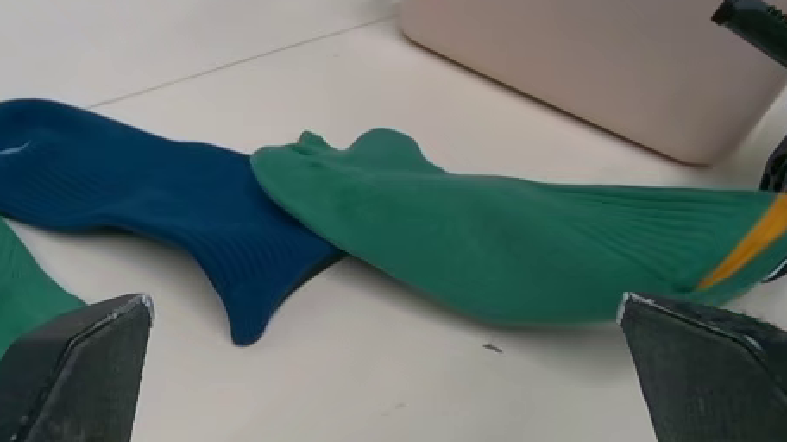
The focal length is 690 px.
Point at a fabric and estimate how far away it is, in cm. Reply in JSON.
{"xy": [56, 164], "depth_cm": 28.9}
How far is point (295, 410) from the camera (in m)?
0.22
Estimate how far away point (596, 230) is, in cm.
23.6
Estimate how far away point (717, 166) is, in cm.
37.0
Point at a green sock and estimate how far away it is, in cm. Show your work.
Pixel: (516, 251)
Endpoints: (273, 199), (762, 278)
Apparent size = √((762 - 273)² + (278 - 199)²) = 495 px
Physical size ≈ 17.3 cm
Depth = focal length · physical size / apparent size = 690 · 17.3 / 495 = 24.1 cm
